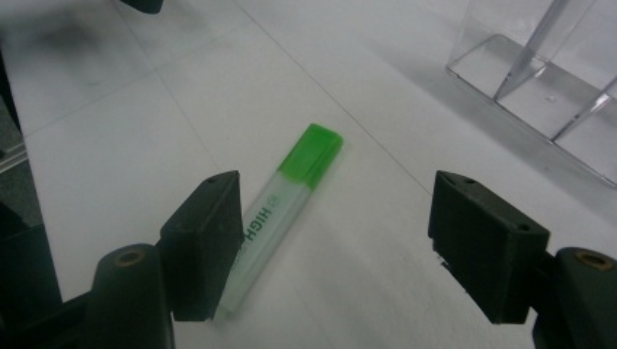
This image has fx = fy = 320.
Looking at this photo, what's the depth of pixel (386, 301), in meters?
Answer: 0.157 meters
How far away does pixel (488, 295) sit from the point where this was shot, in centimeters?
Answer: 7.5 centimeters
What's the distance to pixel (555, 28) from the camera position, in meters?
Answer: 0.180 meters
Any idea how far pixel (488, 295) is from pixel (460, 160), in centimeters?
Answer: 13.1 centimeters
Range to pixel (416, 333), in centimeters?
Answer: 14.9 centimeters
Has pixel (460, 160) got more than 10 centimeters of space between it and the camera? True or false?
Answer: true
